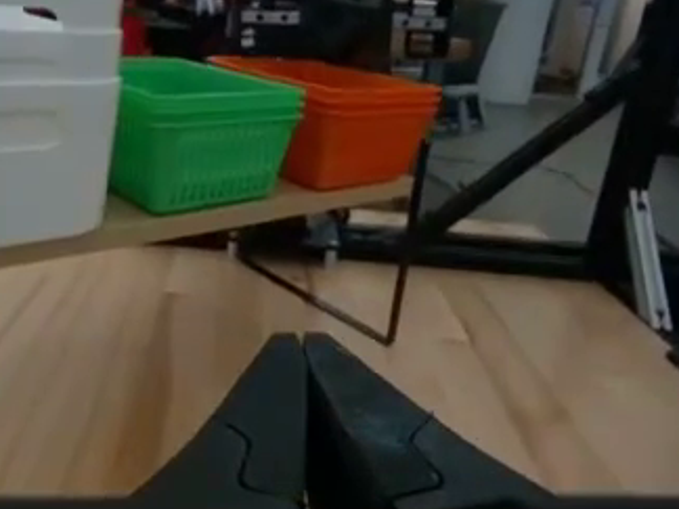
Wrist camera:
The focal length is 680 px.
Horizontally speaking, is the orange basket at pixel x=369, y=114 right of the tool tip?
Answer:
yes
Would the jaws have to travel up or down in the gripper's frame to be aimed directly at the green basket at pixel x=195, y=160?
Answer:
down
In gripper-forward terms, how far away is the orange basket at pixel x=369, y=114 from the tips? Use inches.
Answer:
about 14.4 inches
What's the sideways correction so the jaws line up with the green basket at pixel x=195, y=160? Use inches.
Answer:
1.6 inches to the left
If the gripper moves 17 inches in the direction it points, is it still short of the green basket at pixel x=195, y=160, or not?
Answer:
no
